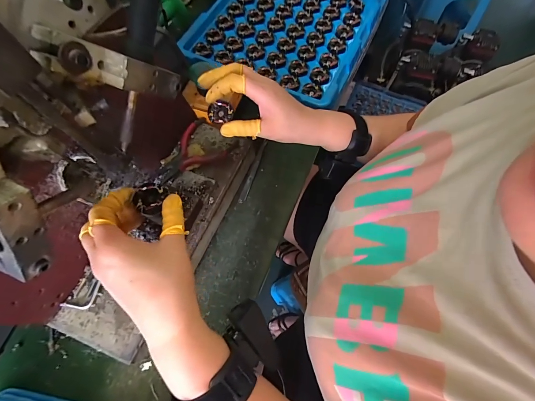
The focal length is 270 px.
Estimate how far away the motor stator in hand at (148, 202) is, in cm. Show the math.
Edge pixels: (134, 193), (162, 203)
True span ≈ 3.0 cm
Span in the image = √((162 − 134)² + (203 − 193)²) = 30 px
Distance = focal length × true span / span in the image = 270 × 3.0 / 30 = 27.0 cm
